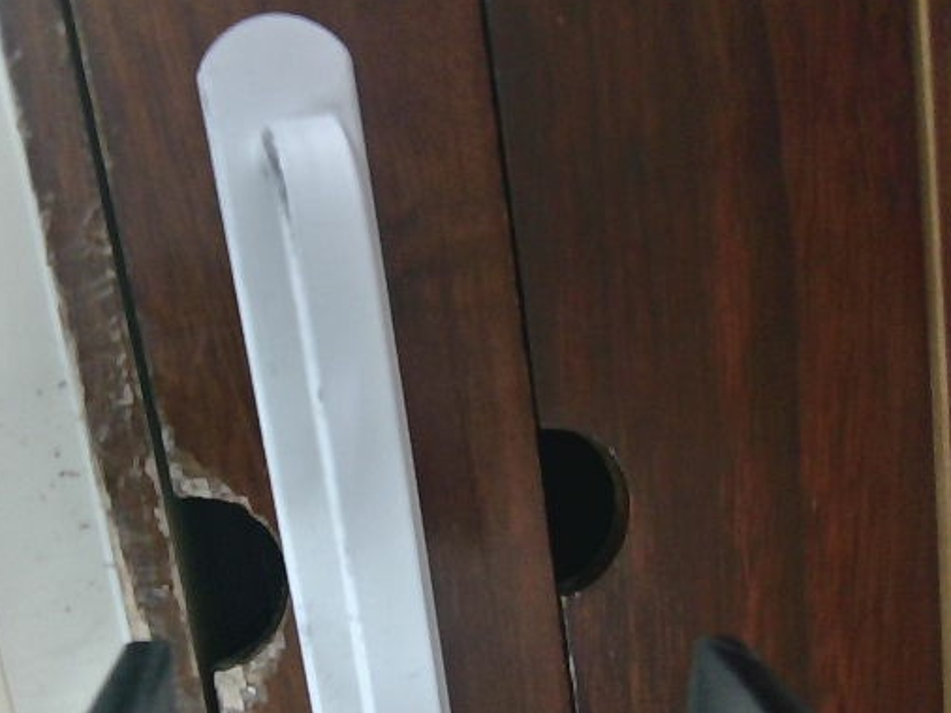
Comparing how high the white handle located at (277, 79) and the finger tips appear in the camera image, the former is higher.
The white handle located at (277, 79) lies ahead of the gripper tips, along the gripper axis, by 0.03 meters.
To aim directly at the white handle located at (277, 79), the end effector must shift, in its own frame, up.
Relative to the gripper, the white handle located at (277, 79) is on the left.
